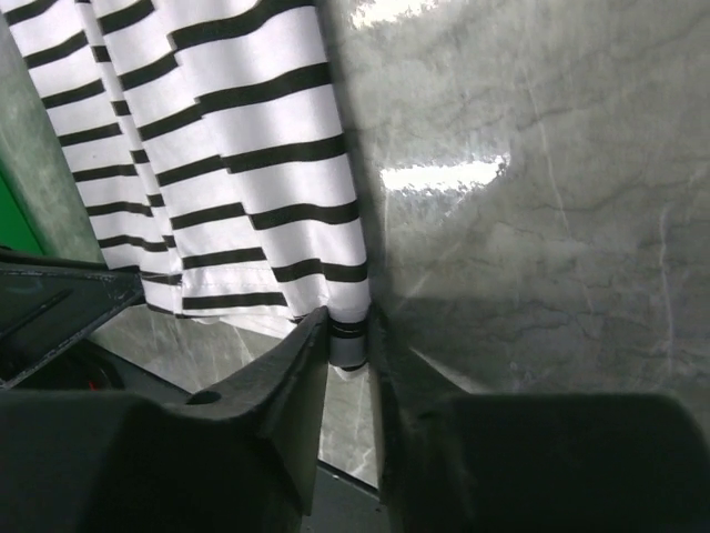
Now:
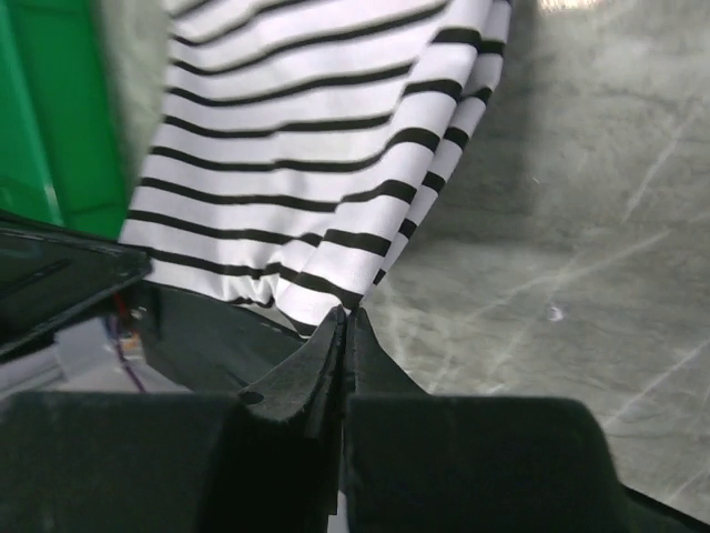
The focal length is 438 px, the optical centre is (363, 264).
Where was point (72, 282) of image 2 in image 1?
moved
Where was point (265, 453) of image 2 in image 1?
on the gripper
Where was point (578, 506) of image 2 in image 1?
on the gripper
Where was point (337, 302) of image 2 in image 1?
moved
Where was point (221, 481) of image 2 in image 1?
on the gripper
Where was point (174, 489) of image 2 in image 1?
on the gripper
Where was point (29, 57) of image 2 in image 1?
out of view
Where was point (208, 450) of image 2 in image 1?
on the gripper
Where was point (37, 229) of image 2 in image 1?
moved
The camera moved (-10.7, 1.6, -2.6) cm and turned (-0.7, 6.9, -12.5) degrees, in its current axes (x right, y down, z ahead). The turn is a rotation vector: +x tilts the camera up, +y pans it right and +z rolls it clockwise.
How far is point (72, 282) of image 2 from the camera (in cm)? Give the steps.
Same point in image 1: it moved, so can't triangulate
Estimated depth ≈ 21.5 cm
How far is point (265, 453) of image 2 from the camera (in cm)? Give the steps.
Same point in image 1: it moves with the camera, so can't triangulate
Estimated depth ≈ 4.6 cm
